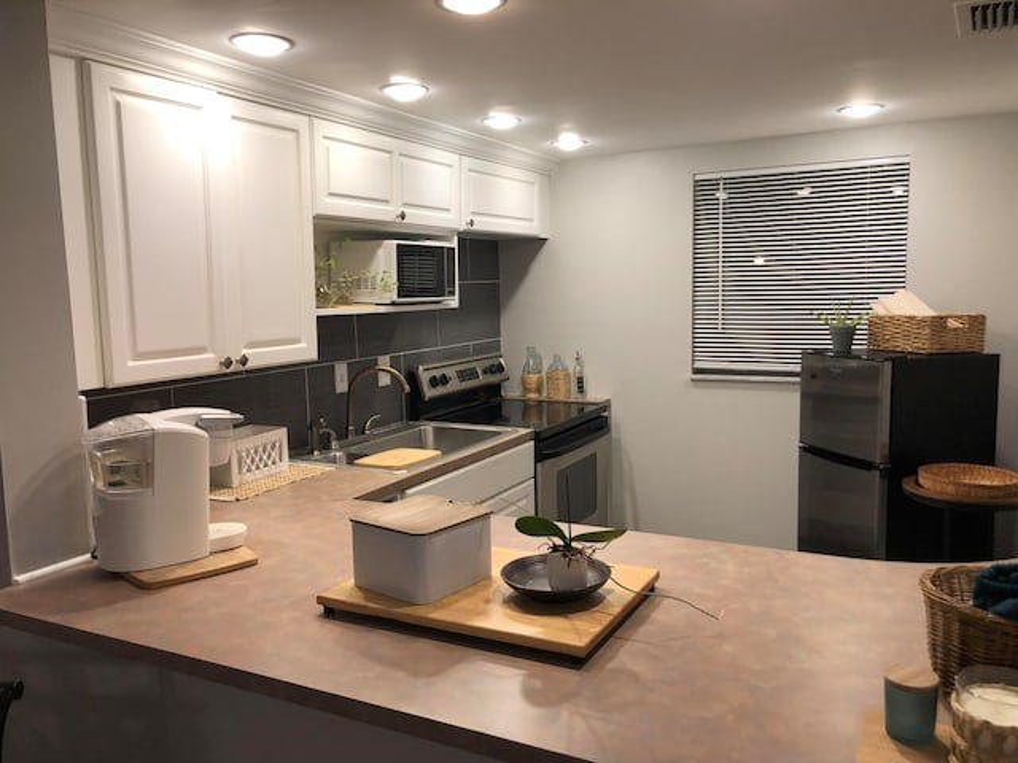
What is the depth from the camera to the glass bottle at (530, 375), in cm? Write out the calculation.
Opposite edges: (532, 346), (532, 398)
True span parallel to the image plane: about 28.7 cm
Span in the image = 398 - 346 = 52 px
Focal length: about 830 px
Depth = focal length * true span / span in the image = 830 * 28.7 / 52 = 458.1 cm
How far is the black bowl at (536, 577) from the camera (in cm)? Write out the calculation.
Opposite edges: (500, 573), (607, 582)
True span parallel to the image plane: about 20.4 cm
Span in the image = sqrt((607 - 500)^2 + (582 - 573)^2) = 107 px
Depth = focal length * true span / span in the image = 830 * 20.4 / 107 = 158.2 cm
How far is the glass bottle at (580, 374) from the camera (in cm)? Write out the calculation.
Opposite edges: (577, 351), (582, 398)
True span parallel to the image plane: about 25.8 cm
Span in the image = sqrt((582 - 577)^2 + (398 - 351)^2) = 47 px
Depth = focal length * true span / span in the image = 830 * 25.8 / 47 = 455.6 cm
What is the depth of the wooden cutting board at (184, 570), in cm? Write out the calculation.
Opposite edges: (130, 584), (256, 554)
True span parallel to the image plane: about 28.3 cm
Span in the image = sqrt((256 - 130)^2 + (584 - 554)^2) = 130 px
Depth = focal length * true span / span in the image = 830 * 28.3 / 130 = 180.7 cm
